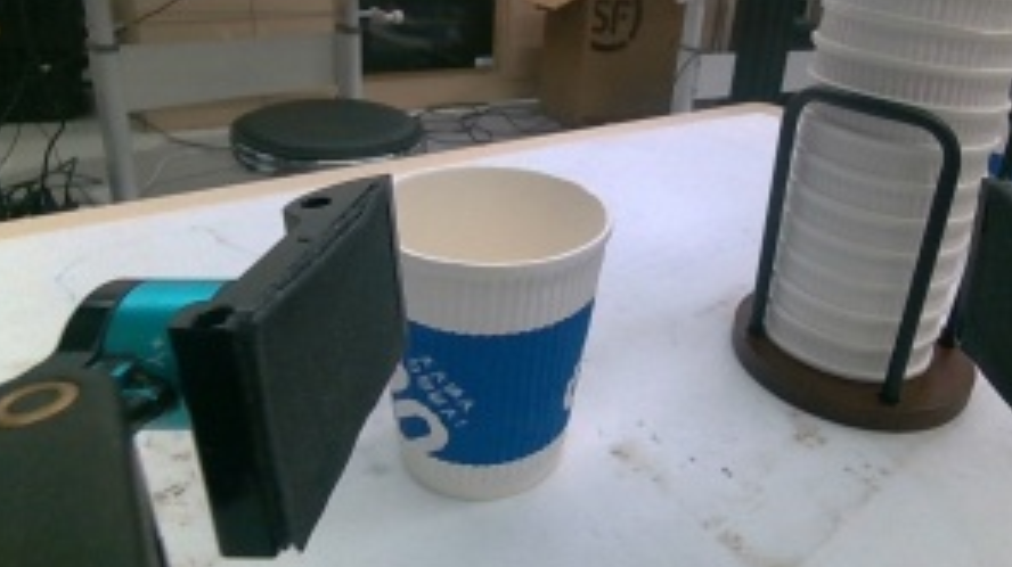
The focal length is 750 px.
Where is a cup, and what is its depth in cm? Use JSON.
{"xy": [500, 227], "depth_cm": 26.5}
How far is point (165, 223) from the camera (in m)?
0.402
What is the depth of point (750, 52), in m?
1.582
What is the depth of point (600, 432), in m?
0.281
